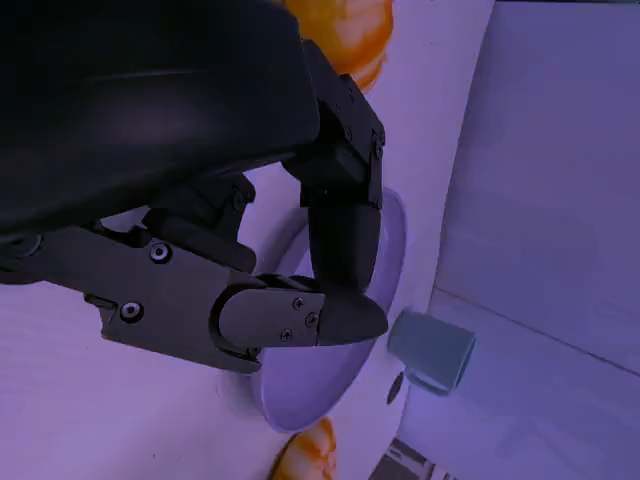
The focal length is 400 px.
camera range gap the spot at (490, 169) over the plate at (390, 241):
0.152 metres
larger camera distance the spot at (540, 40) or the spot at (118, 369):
the spot at (540, 40)
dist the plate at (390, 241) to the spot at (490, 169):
0.237 metres
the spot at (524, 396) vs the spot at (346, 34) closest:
the spot at (346, 34)
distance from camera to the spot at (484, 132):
0.497 metres
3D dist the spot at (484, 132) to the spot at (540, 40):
0.114 metres
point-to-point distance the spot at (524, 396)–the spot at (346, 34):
0.590 metres
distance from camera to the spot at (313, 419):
0.327 metres
